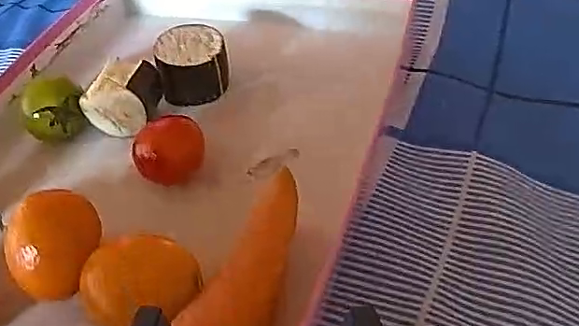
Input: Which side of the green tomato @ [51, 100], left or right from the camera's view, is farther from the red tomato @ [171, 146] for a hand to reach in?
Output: left
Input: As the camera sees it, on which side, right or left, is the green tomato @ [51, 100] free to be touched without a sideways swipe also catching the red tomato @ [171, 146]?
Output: left
